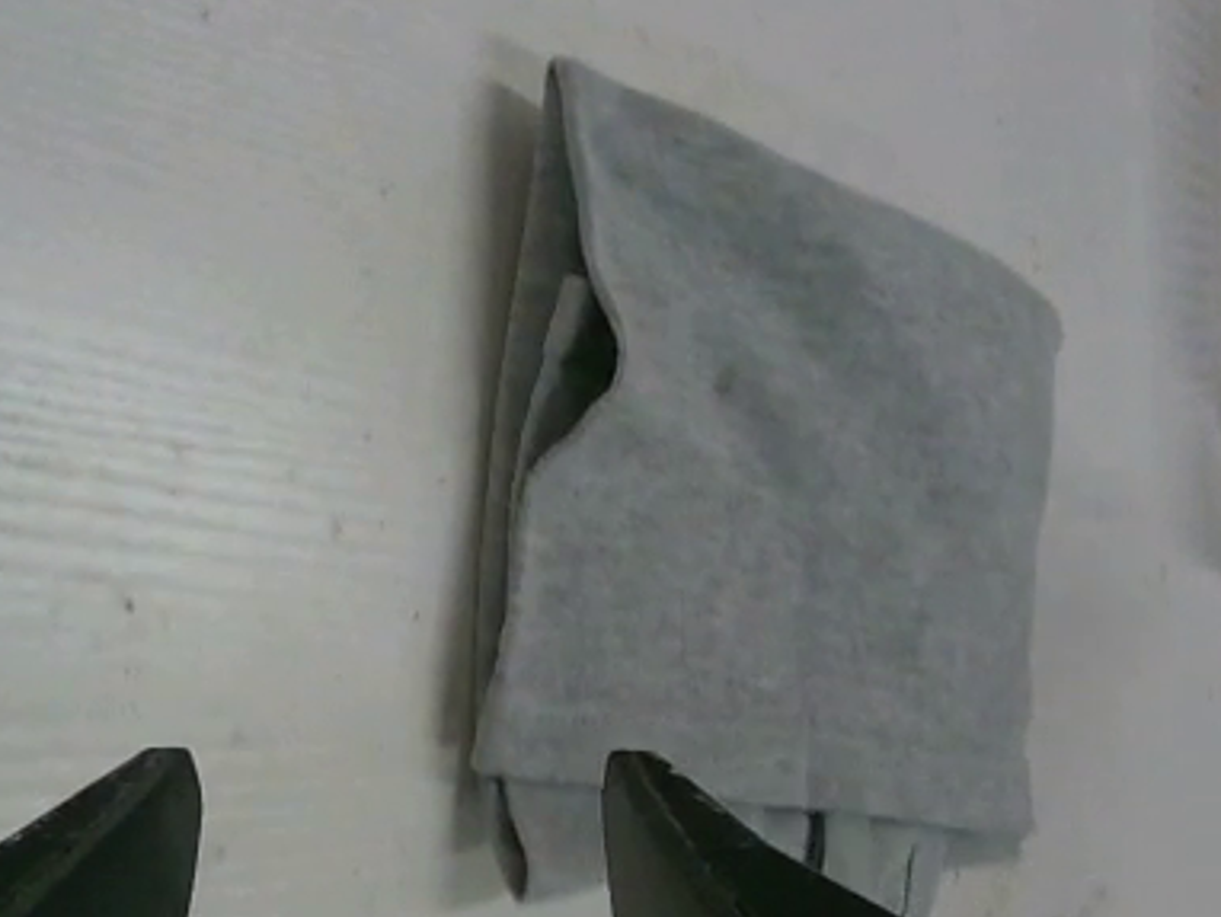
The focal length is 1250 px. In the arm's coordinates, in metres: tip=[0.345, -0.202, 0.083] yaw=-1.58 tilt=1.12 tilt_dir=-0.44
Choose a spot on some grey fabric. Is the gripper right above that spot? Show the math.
Grey fabric: pixel (771, 416)
Spot straight below the gripper: (126, 767)
Offset right in the image ≈ 0.151 m
Offset up in the image ≈ 0.077 m
Image right, in the arm's axes = (cos(yaw), sin(yaw)) = (cos(-1.58), sin(-1.58)) = (-0.009, -1.000)
Image up, in the arm's axes = (-sin(yaw), cos(yaw)) = (1.000, -0.009)
Move = offset right * image right + offset up * image up = 0.151 * (-0.009, -1.000) + 0.077 * (1.000, -0.009) = (0.076, -0.152) m
New position = tip + move = (0.345, -0.202) + (0.076, -0.152) = (0.421, -0.354) m
Distance to move = sqrt(0.076^2 + (-0.152)^2) = 0.170 m
Lined up (within 0.02 m)? 0.170 >= 0.02, so no
